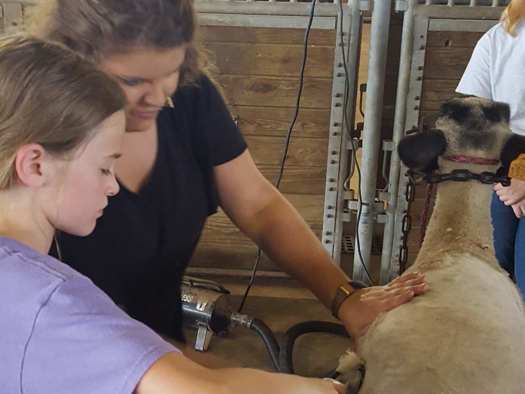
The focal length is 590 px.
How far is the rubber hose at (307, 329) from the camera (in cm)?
192.7
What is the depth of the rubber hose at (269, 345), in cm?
236.3
